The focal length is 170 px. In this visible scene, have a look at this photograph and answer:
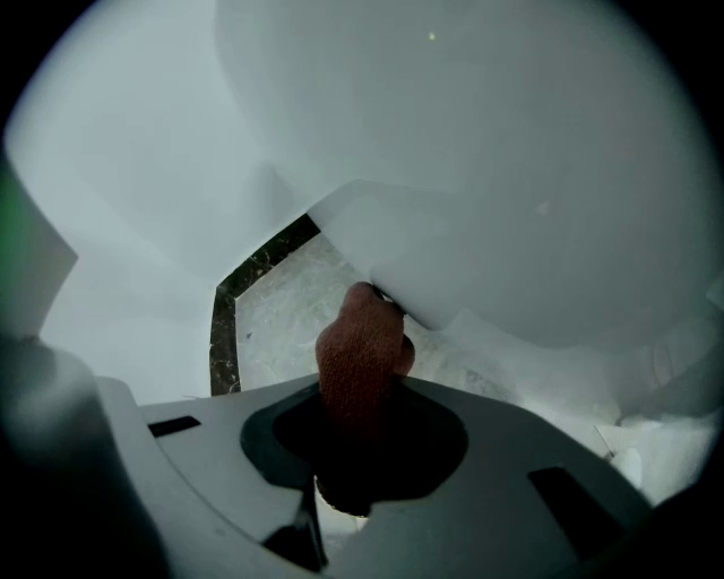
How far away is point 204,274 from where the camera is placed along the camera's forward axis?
485 millimetres

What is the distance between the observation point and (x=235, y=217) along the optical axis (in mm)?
445

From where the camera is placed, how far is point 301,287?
0.495 meters

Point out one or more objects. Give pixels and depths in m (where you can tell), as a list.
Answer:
- toilet (476, 171)
- floor (283, 305): 0.482 m

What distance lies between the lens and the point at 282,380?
0.352m

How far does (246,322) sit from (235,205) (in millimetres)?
381

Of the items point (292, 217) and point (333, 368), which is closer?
point (333, 368)

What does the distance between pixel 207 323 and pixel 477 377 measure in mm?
690

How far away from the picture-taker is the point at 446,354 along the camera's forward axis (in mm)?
271

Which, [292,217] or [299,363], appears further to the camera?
[292,217]

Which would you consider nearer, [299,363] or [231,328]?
[299,363]

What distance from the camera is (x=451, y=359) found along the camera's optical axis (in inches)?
10.39

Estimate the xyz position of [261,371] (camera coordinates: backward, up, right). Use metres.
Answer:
(-0.384, -0.219, -0.264)

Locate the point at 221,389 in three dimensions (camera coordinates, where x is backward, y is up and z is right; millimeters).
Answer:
(-314, -252, -350)

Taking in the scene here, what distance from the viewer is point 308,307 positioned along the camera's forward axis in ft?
1.456

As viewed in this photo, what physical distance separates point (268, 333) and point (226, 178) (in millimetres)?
467

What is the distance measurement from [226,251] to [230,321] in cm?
24.3

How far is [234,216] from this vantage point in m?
0.441
